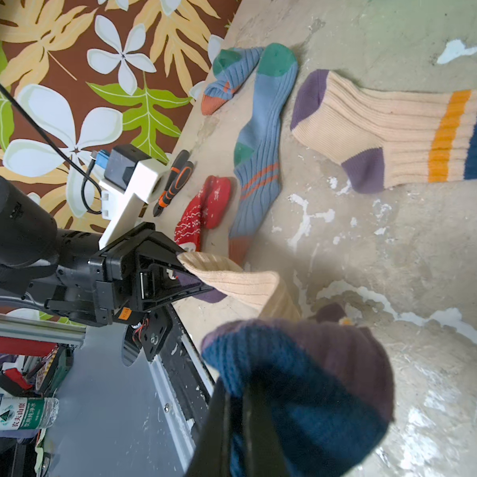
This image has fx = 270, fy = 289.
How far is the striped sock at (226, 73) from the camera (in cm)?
48.9
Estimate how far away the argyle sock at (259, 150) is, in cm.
38.0
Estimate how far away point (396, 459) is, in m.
0.17
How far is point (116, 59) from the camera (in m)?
0.61
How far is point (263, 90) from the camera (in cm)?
41.9
